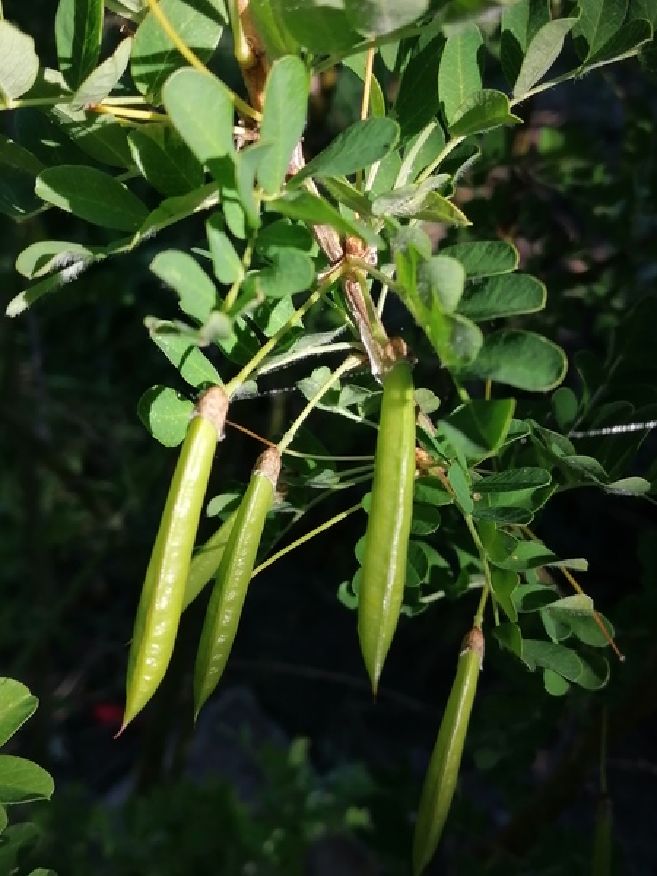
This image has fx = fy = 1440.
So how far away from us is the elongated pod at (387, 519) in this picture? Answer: ~7.2 in.
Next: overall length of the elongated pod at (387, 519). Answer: ~1.7 in.
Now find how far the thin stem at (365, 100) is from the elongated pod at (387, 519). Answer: ~2.4 in.
